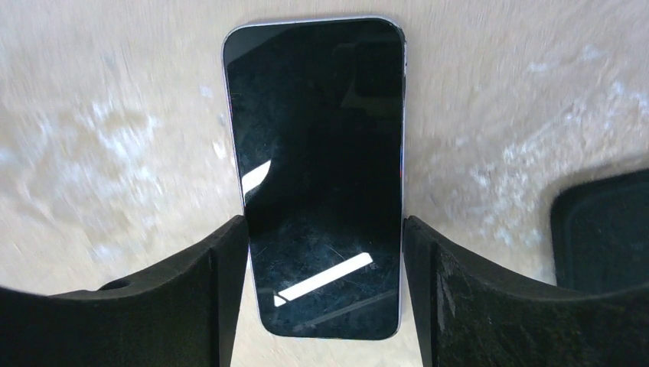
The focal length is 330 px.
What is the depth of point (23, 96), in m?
0.15
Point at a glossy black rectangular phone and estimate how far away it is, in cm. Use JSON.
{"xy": [316, 72], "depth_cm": 12.8}
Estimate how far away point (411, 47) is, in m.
0.13
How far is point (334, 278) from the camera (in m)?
0.16
